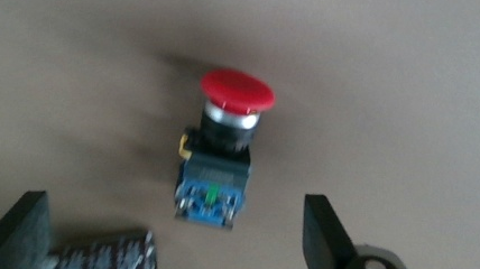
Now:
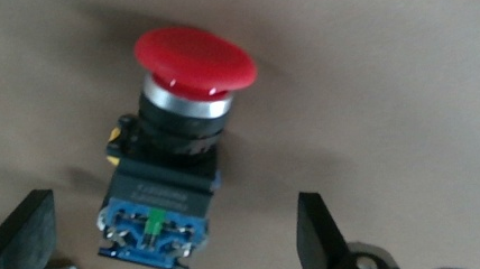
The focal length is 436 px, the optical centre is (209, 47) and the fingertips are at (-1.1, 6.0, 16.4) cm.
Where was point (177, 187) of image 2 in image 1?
[227, 171]
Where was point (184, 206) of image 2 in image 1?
[231, 184]
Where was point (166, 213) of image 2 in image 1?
[219, 188]
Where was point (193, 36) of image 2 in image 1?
[236, 75]
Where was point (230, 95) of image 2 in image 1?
[259, 114]
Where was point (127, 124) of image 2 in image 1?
[192, 133]
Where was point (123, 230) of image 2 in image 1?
[191, 200]
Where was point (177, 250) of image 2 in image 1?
[225, 214]
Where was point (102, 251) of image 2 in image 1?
[177, 215]
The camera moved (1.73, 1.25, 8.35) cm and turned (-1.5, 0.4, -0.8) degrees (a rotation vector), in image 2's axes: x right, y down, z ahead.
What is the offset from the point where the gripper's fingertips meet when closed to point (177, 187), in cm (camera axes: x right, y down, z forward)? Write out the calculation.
In image 1: (227, 171)
Lens distortion: small
With the camera's turn undone = (227, 171) rotated by (1.5, -0.4, 0.8) degrees = (222, 159)
Disparity in x = 222 − 177 = 45 px
Pixels from centre = 222 − 209 = 13 px
Depth = (focal length × move right − pixels from centre × move ahead) ÷ disparity = (436 × 1.73 − 13 × 8.35) ÷ 45 = (754.28 − 108.55) ÷ 45 = 645.73 ÷ 45 = 14.3 cm
Right of the camera = (x − centre x) × depth ÷ focal length = (177 − 209) × 14.3 ÷ 436 = -1.0 cm
Down from the camera = (y − centre y) × depth ÷ focal length = (187 − 47) × 14.3 ÷ 436 = 4.6 cm
Offset = (right, down, depth) − fingertips = (-1.0, 4.6, 14.3) − (-1.1, 6.0, 16.4) = (0.1, -1.4, -2.1) cm
Between the fingers? maybe
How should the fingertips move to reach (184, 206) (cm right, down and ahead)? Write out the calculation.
In image 1: (231, 184)
Lens distortion: small
With the camera's turn undone = (231, 184) rotated by (1.5, -0.4, 0.8) degrees = (226, 172)
Disparity in x = 226 − 184 = 42 px
Pixels from centre = 226 − 209 = 17 px
Depth = (focal length × move right − pixels from centre × move ahead) ÷ disparity = (436 × 1.73 − 17 × 8.35) ÷ 42 = (754.28 − 141.95) ÷ 42 = 612.33 ÷ 42 = 14.6 cm
Right of the camera = (x − centre x) × depth ÷ focal length = (184 − 209) × 14.6 ÷ 436 = -0.8 cm
Down from the camera = (y − centre y) × depth ÷ focal length = (206 − 47) × 14.6 ÷ 436 = 5.3 cm
Offset = (right, down, depth) − fingertips = (-0.8, 5.3, 14.6) − (-1.1, 6.0, 16.4) = (0.3, -0.7, -1.8) cm
Between the fingers? yes
